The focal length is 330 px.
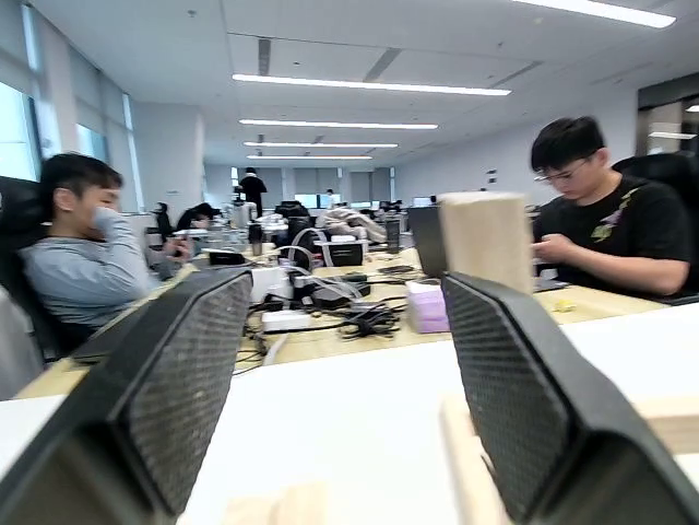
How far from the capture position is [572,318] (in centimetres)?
72.5

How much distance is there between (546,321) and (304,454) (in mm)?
327

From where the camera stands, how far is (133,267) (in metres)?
0.964

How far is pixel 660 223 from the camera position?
935mm

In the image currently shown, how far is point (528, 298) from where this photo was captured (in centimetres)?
6.9

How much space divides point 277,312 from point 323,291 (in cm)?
12.9

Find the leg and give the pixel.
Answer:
[486, 234]

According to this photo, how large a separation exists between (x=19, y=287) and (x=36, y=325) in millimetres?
111

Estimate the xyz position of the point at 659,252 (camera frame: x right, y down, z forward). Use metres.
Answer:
(0.877, -0.051, 0.927)

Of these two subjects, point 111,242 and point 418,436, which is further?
point 111,242

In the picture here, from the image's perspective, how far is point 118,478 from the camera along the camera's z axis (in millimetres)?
53

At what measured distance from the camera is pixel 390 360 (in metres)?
0.536

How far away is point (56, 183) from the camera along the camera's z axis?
94.3 centimetres

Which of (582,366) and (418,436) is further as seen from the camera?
(418,436)

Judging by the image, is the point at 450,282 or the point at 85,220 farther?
the point at 85,220

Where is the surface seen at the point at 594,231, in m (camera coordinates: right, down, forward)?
(0.792, -0.126, 1.062)

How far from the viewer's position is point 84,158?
0.996 m

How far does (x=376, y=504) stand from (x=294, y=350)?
0.349 metres
